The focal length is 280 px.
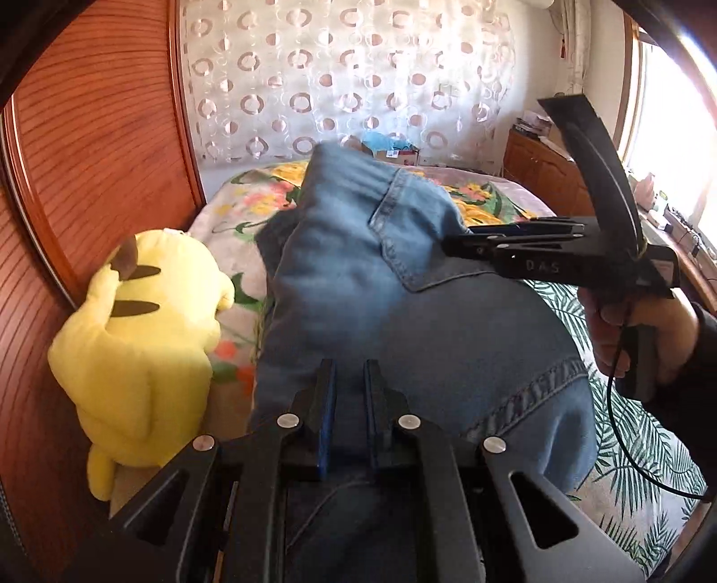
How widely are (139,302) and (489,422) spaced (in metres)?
0.420

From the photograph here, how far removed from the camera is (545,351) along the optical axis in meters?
0.113

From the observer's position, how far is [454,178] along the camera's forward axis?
3.818 feet

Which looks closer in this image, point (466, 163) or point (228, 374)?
point (228, 374)

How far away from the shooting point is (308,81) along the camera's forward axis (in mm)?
1297

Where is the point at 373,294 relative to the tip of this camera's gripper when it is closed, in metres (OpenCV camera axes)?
(0.011, -0.038, 0.016)

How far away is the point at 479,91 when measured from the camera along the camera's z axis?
1.362m

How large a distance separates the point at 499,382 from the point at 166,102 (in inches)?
40.53

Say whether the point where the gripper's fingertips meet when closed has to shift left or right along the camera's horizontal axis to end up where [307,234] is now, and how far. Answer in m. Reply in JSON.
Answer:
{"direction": "left", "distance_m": 0.026}

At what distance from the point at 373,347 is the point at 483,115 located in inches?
83.76

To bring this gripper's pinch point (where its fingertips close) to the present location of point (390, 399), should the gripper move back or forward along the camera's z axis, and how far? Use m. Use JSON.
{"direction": "back", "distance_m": 0.035}

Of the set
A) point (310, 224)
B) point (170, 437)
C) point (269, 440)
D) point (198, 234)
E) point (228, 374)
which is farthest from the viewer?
point (198, 234)

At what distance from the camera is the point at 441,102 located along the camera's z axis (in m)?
1.451

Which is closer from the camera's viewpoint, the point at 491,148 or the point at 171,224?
the point at 171,224

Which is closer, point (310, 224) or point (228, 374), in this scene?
point (310, 224)

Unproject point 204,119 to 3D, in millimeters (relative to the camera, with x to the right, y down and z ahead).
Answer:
(-984, -1200, 1337)

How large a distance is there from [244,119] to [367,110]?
2.635ft

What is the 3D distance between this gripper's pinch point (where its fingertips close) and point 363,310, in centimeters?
3.2

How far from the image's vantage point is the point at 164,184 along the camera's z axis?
64.0cm

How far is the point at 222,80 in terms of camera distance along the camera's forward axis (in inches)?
46.27

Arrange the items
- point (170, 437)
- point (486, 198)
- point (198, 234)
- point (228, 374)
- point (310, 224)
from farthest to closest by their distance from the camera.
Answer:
1. point (486, 198)
2. point (198, 234)
3. point (228, 374)
4. point (170, 437)
5. point (310, 224)

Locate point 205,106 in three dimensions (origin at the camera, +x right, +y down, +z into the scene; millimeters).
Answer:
(-962, -1264, 1280)

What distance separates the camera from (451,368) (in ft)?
0.388

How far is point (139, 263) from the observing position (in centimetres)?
32.3

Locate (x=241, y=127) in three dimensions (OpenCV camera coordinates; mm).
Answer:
(-730, -1134, 1441)

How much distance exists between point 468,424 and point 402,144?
6.150 ft

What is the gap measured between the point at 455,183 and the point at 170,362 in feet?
4.173
